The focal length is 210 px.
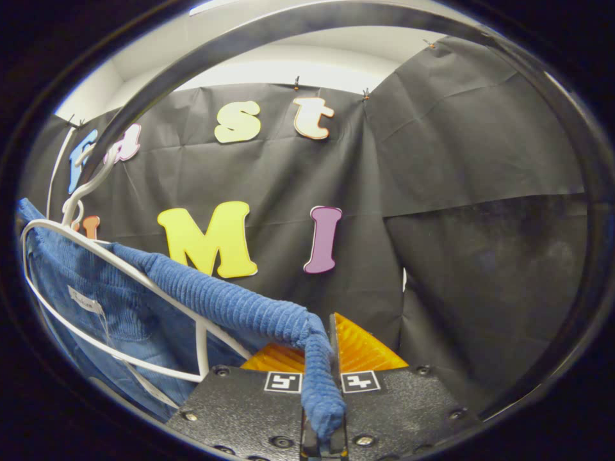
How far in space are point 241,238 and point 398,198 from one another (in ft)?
2.027

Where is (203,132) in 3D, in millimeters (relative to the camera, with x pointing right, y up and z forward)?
(-425, 446, 656)

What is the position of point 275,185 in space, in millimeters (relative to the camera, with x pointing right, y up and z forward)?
(-119, 186, 722)

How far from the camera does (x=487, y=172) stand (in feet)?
1.206

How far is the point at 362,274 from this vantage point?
79.1 cm

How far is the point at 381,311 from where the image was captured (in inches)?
30.84

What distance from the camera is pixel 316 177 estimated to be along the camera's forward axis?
79.1 centimetres

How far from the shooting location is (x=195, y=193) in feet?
2.088

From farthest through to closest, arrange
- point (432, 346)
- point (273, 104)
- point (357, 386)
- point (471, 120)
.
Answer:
point (273, 104) → point (432, 346) → point (471, 120) → point (357, 386)

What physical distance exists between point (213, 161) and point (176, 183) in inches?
6.51

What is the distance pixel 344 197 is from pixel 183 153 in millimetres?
681

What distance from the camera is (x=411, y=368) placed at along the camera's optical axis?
6.2cm

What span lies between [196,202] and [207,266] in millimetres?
254

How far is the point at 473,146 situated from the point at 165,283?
71.4 centimetres

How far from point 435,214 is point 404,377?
665 millimetres

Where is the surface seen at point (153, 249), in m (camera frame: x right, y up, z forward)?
(-0.545, -0.070, 0.569)

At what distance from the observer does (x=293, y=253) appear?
2.337 ft

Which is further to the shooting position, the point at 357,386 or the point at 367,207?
the point at 367,207

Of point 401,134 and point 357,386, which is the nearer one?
point 357,386

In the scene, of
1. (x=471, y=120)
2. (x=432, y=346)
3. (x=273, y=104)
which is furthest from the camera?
(x=273, y=104)

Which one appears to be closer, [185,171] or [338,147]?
[185,171]

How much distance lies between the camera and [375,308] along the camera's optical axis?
0.781 metres

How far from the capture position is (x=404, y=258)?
761 millimetres
